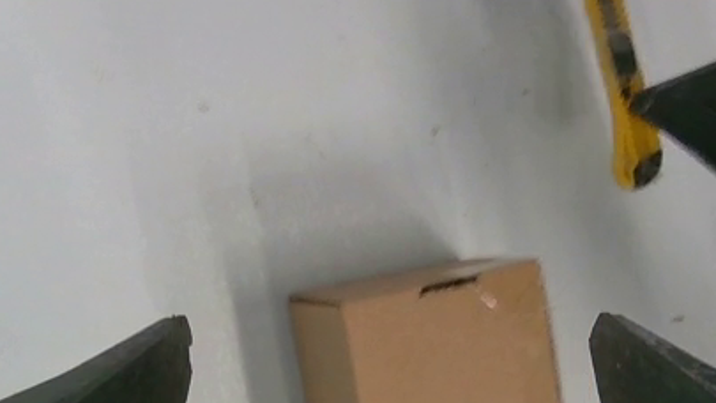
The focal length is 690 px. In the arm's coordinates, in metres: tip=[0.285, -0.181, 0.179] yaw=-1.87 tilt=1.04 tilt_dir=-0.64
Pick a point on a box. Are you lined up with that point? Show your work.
Box: pixel (428, 364)
Spot straight below the gripper: (200, 299)
Gap right in the picture ≈ 0.080 m
Gap up in the picture ≈ -0.028 m
Picture right, in the arm's axes = (cos(yaw), sin(yaw)) = (cos(-1.87), sin(-1.87)) = (-0.295, -0.956)
Picture up, in the arm's axes = (-sin(yaw), cos(yaw)) = (0.956, -0.295)
Move = gap right × picture right + gap up × picture up = 0.080 × (-0.295, -0.956) + (-0.028) × (0.956, -0.295) = (-0.050, -0.068) m
New position = tip + move = (0.285, -0.181) + (-0.050, -0.068) = (0.235, -0.249) m
Distance to move = √((-0.050)² + (-0.068)²) = 0.084 m
Lined up (within 0.02 m)? 0.084 ≥ 0.02, so no
